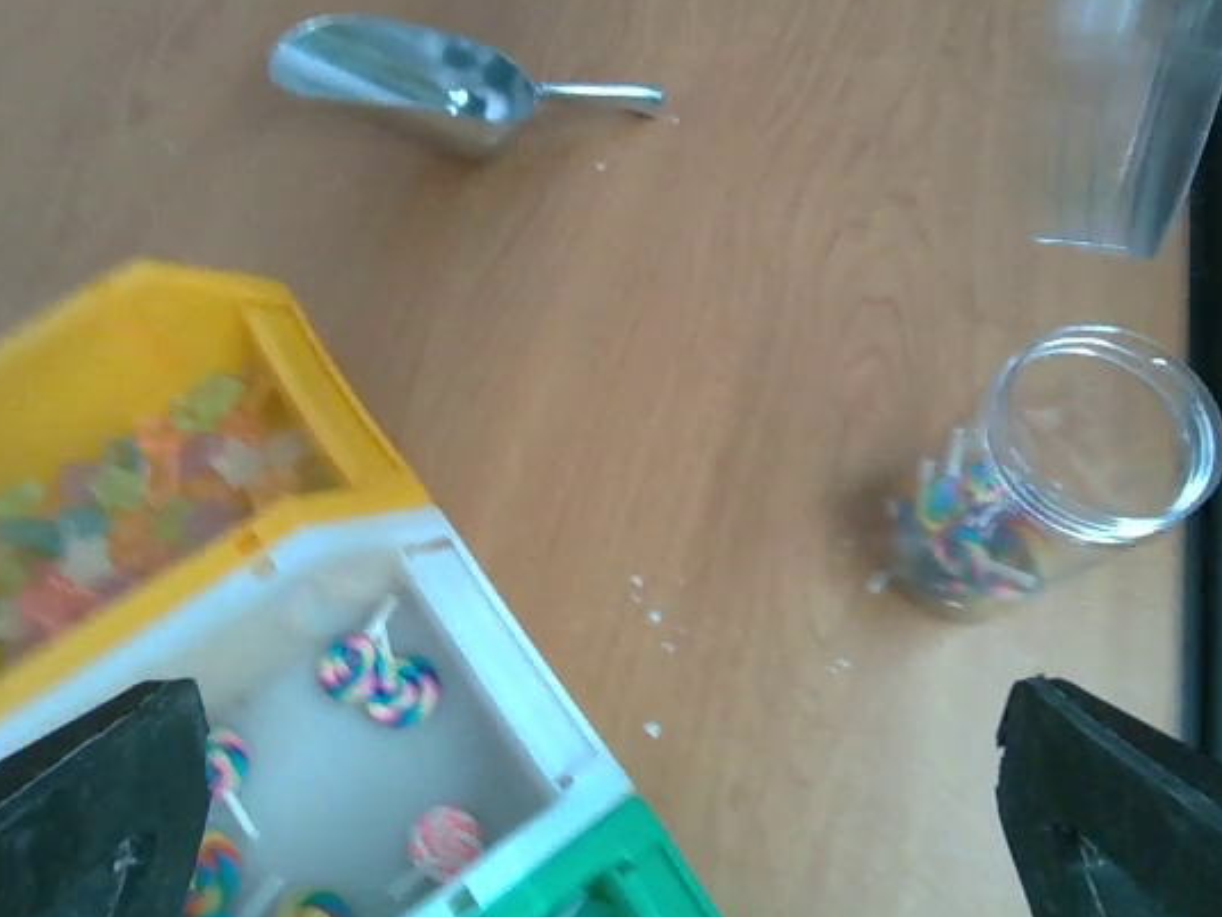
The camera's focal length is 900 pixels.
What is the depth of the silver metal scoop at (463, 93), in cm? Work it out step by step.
True size ~ 5.0 cm
Edges: (450, 146), (477, 43)
Size in the image = sqrt((477 - 450)**2 + (146 - 43)**2) = 106 px
Distance = focal length * true size / size in the image = 900 * 5.0 / 106 = 42.5 cm
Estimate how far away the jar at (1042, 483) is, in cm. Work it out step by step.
True size ~ 5.1 cm
Edges: (978, 420), (1111, 552)
Size in the image = sqrt((1111 - 978)**2 + (552 - 420)**2) = 187 px
Distance = focal length * true size / size in the image = 900 * 5.1 / 187 = 24.5 cm
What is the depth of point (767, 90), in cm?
45.7
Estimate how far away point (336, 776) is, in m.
0.312
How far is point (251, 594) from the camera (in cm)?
26.7
